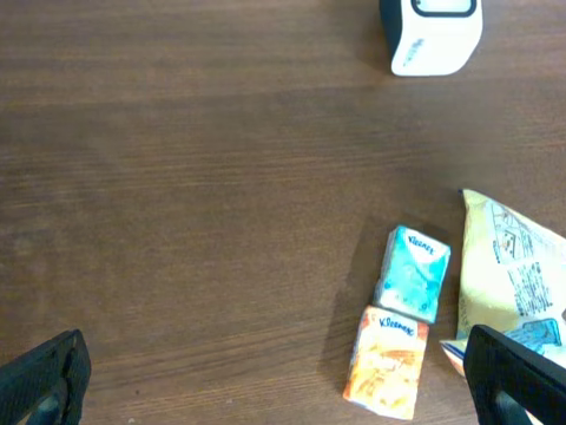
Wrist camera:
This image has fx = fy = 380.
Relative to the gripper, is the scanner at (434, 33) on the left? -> no
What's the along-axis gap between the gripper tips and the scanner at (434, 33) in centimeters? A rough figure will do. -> 37 cm
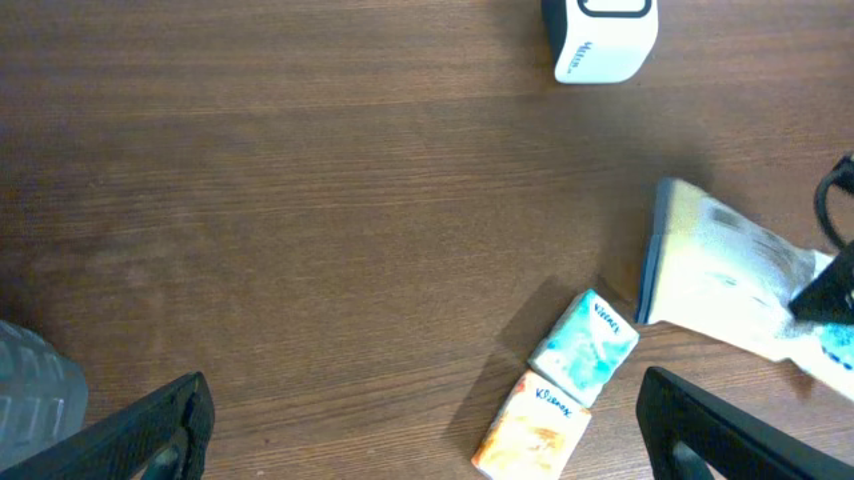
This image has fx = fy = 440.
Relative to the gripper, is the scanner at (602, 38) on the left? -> no
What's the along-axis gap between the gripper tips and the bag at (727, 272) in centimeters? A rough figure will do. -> 23 cm
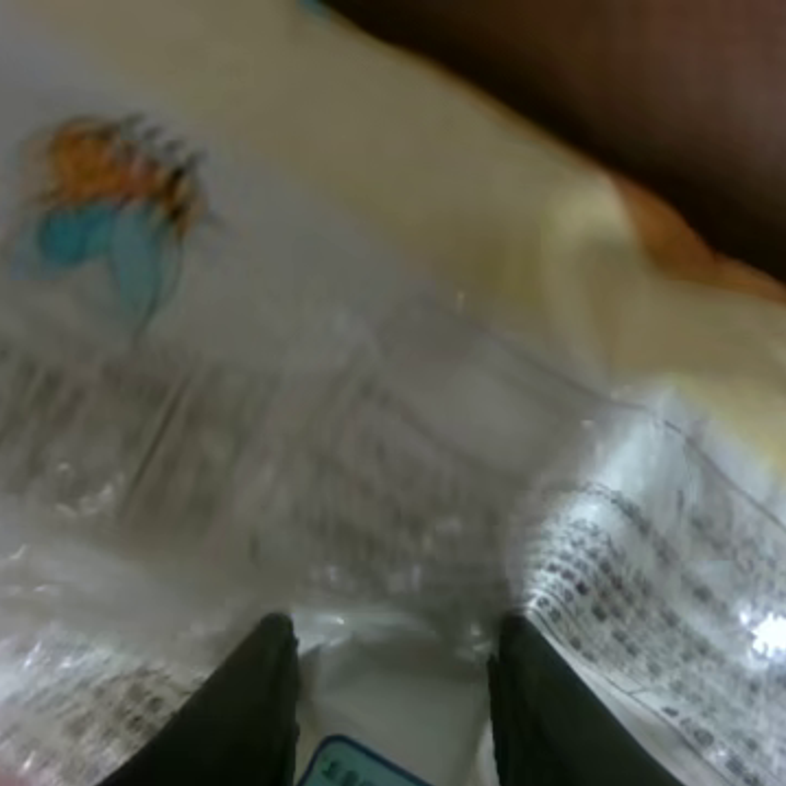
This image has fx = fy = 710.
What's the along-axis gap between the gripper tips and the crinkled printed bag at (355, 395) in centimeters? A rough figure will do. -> 4 cm
